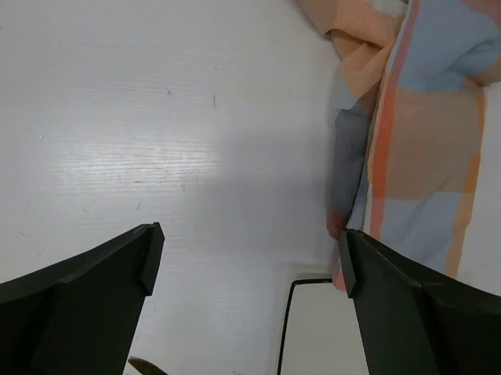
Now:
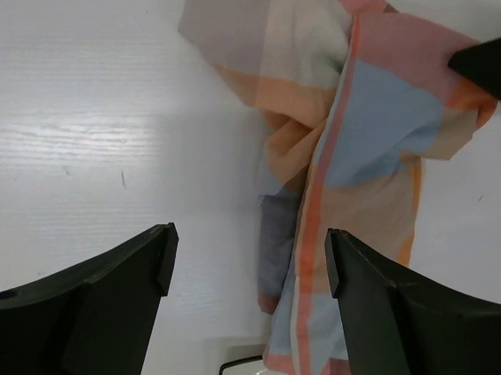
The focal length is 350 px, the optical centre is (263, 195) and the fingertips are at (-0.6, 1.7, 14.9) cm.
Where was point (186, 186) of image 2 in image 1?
[268, 107]
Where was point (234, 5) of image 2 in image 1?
out of view
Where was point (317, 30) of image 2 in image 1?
out of view
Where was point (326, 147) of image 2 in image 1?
[398, 57]
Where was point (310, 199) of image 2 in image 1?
[384, 103]
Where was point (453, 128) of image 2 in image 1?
out of view
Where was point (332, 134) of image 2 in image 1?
[403, 46]
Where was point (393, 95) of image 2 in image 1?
[456, 15]
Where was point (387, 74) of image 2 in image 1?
out of view
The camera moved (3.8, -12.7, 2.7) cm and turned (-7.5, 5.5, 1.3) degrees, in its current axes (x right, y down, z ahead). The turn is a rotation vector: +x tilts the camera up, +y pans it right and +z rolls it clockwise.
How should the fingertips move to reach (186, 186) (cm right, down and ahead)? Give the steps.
Same point in image 1: (268, 107)
Lens distortion: small
With the camera's turn undone = (268, 107) rotated by (7.5, -5.5, -1.3) degrees = (231, 56)
Parallax in y = 56 − 186 = -130 px
Pixels from centre = 56 − 195 = -139 px
Depth = (focal length × move down − pixels from centre × move ahead) ÷ parallax = (350 × (-12.7) − (-139) × 2.7) ÷ (-130) = (-4445 − (-375.3)) ÷ (-130) = -4069.7 ÷ (-130) = 31.3 cm
Right of the camera = (x − centre x) × depth ÷ focal length = (186 − 263) × 31.3 ÷ 350 = -6.9 cm
Down from the camera = (y − centre y) × depth ÷ focal length = (186 − 195) × 31.3 ÷ 350 = -0.8 cm
Offset = (right, down, depth) − fingertips = (-6.9, -0.8, 31.3) − (-0.6, 1.7, 14.9) = (-6.3, -2.5, 16.4) cm
Is that point where the fingertips would close? no
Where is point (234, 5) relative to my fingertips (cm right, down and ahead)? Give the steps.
Same point in image 1: out of view, so can't triangulate
Depth by eye ≈ 27.0 cm
Right of the camera = (x − centre x) × depth ÷ focal length = (234 − 263) × 27.0 ÷ 350 = -2.2 cm
Down from the camera = (y − centre y) × depth ÷ focal length = (5 − 195) × 27.0 ÷ 350 = -14.7 cm
Offset = (right, down, depth) − fingertips = (-2.2, -14.7, 27.0) − (-0.6, 1.7, 14.9) = (-1.6, -16.4, 12.1) cm
Is that point where the fingertips would close? no
